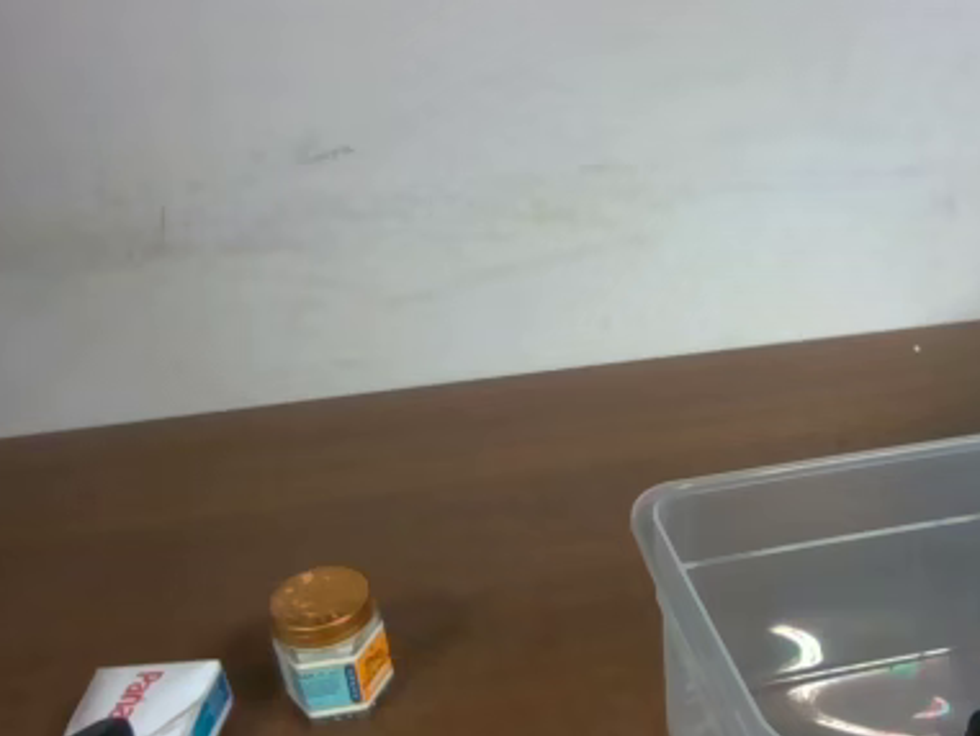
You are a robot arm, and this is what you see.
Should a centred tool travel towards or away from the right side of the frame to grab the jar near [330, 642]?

Away from

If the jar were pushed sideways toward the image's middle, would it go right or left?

Right

